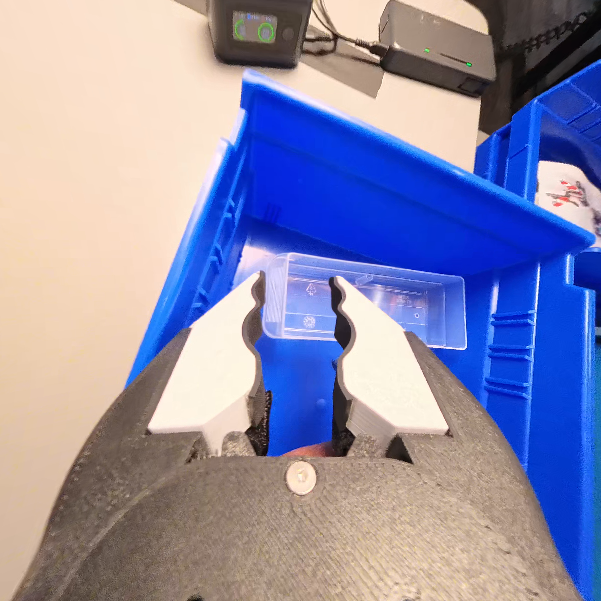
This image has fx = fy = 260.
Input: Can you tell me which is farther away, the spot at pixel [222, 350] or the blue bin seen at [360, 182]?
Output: the blue bin seen at [360, 182]
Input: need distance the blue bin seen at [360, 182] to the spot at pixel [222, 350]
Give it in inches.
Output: 4.9 inches
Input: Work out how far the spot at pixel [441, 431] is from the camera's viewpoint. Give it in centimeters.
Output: 6.3 centimeters
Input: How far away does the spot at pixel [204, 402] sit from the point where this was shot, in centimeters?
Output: 6.8 centimeters
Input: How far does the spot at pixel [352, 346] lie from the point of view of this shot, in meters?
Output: 0.088 meters
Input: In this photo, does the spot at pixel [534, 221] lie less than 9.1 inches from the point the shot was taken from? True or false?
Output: true
